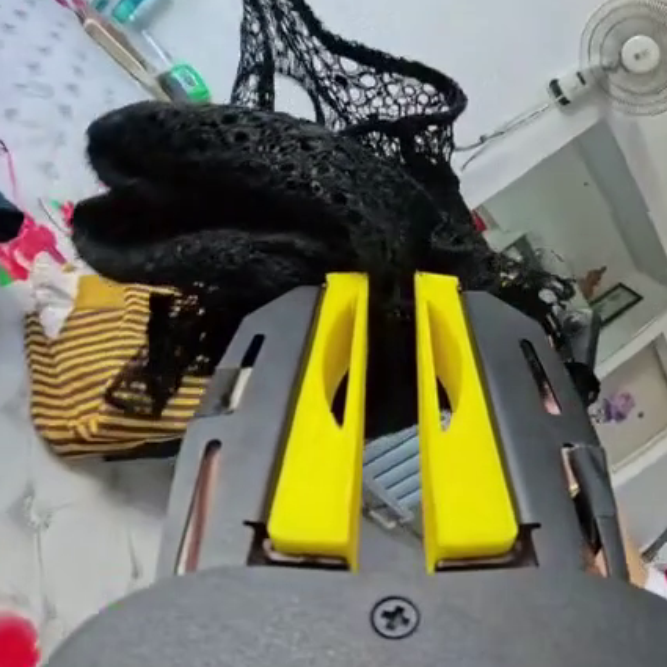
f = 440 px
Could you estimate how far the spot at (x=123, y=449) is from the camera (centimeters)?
42.4 centimeters
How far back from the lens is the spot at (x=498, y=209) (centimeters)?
179.4 centimeters
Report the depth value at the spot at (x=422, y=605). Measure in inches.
2.0 inches
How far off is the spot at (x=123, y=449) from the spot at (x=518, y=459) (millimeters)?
440 millimeters
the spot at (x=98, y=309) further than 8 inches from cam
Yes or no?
yes
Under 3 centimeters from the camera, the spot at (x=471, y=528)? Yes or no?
no
